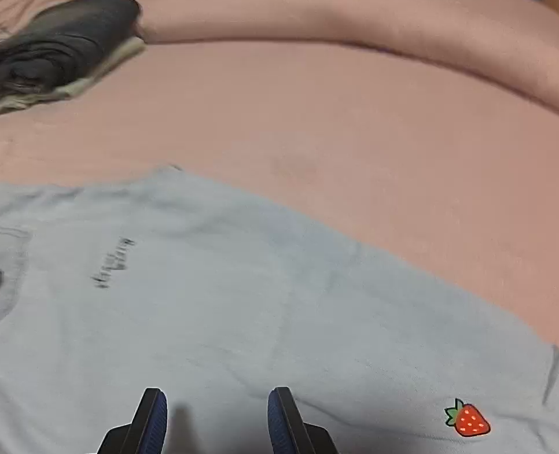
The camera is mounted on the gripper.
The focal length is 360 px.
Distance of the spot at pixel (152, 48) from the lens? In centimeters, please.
50.0 cm.
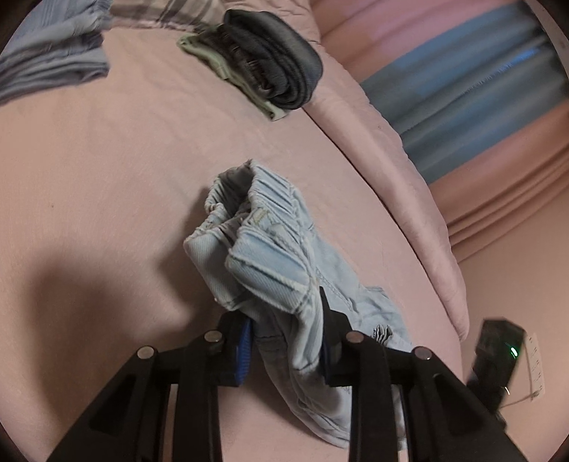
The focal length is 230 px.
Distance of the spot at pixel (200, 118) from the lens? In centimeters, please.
22.1 cm.
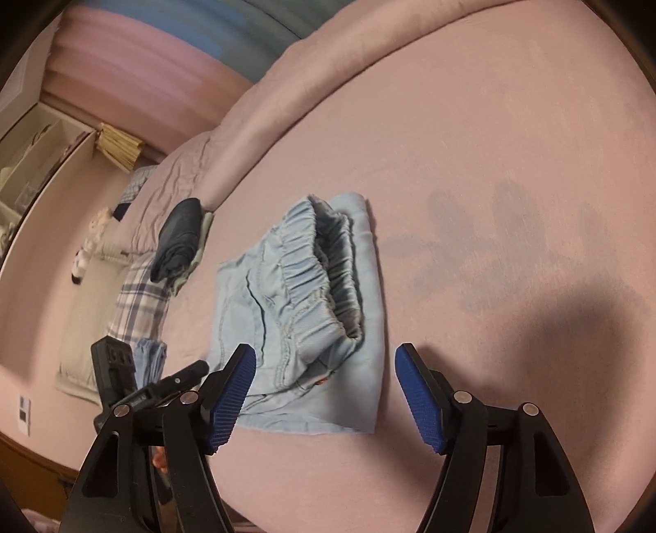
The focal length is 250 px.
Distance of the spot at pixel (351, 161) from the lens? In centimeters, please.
23.2 cm.
